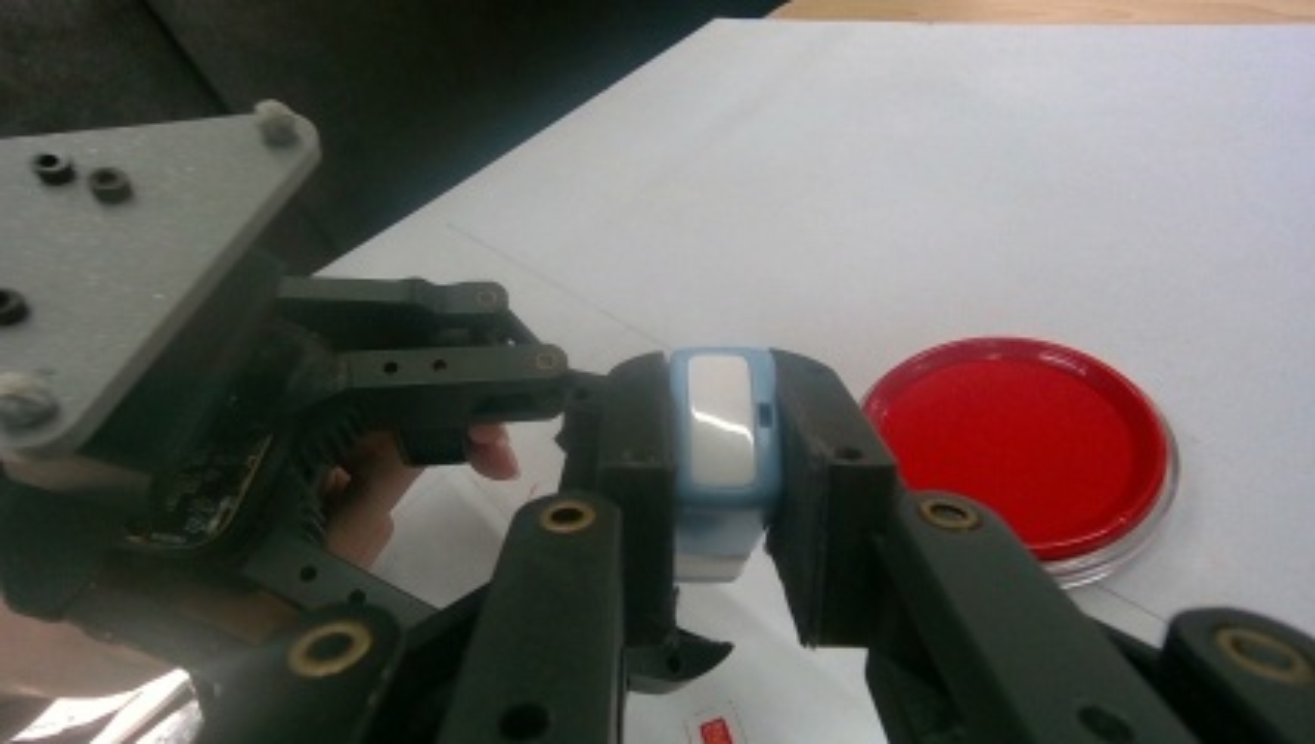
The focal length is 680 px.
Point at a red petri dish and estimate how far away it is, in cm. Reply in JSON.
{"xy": [1012, 420], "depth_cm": 18.8}
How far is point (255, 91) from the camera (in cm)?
91.7
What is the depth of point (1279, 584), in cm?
15.1
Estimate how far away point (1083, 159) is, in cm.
27.9
